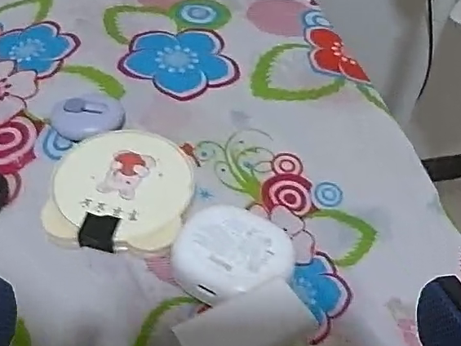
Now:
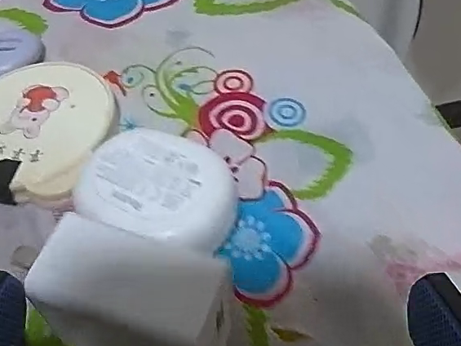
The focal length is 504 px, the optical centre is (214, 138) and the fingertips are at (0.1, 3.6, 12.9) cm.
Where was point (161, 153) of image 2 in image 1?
[244, 228]
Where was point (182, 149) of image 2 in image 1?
[258, 225]
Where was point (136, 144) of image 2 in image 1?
[226, 220]
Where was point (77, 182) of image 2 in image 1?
[175, 243]
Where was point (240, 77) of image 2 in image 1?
[292, 160]
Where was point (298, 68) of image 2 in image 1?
[338, 156]
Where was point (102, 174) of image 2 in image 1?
[198, 240]
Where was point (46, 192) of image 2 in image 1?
[144, 247]
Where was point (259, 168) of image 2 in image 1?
[308, 240]
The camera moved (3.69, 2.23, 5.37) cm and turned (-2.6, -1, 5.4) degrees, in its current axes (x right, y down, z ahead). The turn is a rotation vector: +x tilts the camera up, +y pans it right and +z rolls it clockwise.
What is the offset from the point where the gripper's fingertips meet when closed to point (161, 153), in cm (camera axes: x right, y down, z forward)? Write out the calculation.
Same point in image 1: (244, 228)
Lens distortion: small
Corrected for the turn = (244, 228) rotated by (2.6, 1, -5.4) degrees = (260, 201)
Shift in x = 260 - 161 = 99 px
Pixels from centre = 260 - 214 = 46 px
Depth = (focal length * move right - pixels from centre * move ahead) / shift = (504 * 3.69 - 46 * 5.37) / 99 = (1859.76 - 247.02) / 99 = 1612.74 / 99 = 16.3 cm
Right of the camera = (x - centre x) * depth / focal length = (161 - 214) * 16.3 / 504 = -1.7 cm
Down from the camera = (y - centre y) * depth / focal length = (153 - 138) * 16.3 / 504 = 0.5 cm
Offset = (right, down, depth) - fingertips = (-1.7, 0.5, 16.3) - (0.1, 3.6, 12.9) = (-1.8, -3.1, 3.4) cm
Is that point where the fingertips would close? no
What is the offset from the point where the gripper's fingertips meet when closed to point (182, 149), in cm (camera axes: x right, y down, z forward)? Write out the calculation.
Same point in image 1: (258, 225)
Lens distortion: small
Corrected for the turn = (258, 225) rotated by (2.6, 1, -5.4) degrees = (273, 197)
Shift in x = 273 - 182 = 91 px
Pixels from centre = 273 - 214 = 59 px
Depth = (focal length * move right - pixels from centre * move ahead) / shift = (504 * 3.69 - 59 * 5.37) / 91 = (1859.76 - 316.83) / 91 = 1542.93 / 91 = 17.0 cm
Right of the camera = (x - centre x) * depth / focal length = (182 - 214) * 17.0 / 504 = -1.1 cm
Down from the camera = (y - centre y) * depth / focal length = (149 - 138) * 17.0 / 504 = 0.4 cm
Offset = (right, down, depth) - fingertips = (-1.1, 0.4, 17.0) - (0.1, 3.6, 12.9) = (-1.2, -3.2, 4.1) cm
Is that point where the fingertips would close? no
